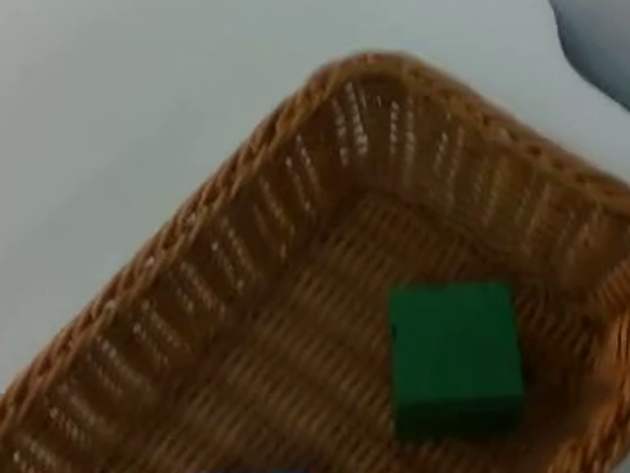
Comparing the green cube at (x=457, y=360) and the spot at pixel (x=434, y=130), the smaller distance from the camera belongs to the green cube at (x=457, y=360).
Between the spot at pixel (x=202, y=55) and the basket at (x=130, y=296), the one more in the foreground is the basket at (x=130, y=296).
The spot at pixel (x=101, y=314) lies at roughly 42 cm from the camera.
